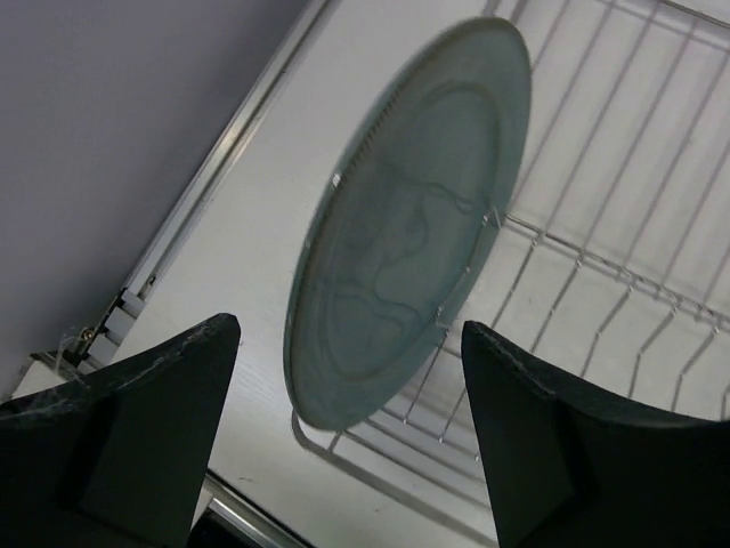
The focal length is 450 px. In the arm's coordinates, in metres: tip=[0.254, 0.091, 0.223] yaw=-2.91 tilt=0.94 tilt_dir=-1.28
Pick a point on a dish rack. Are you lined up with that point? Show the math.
Dish rack: at (605, 279)
Where the gripper would land if it went straight down: (378, 314)
Error right in the picture ≈ 0.176 m
Error up in the picture ≈ 0.029 m
Picture right, in the arm's axes = (cos(yaw), sin(yaw)) = (cos(-2.91), sin(-2.91)) = (-0.973, -0.230)
Picture up, in the arm's axes = (-sin(yaw), cos(yaw)) = (0.230, -0.973)
Move = error right × picture right + error up × picture up = 0.176 × (-0.973, -0.230) + 0.029 × (0.230, -0.973) = (-0.165, -0.069) m
Target = tip + move = (0.254, 0.091) + (-0.165, -0.069) = (0.089, 0.022) m
Distance to move = √((-0.165)² + (-0.069)²) = 0.179 m
Lined up (within 0.02 m)? 0.179 ≥ 0.02, so no
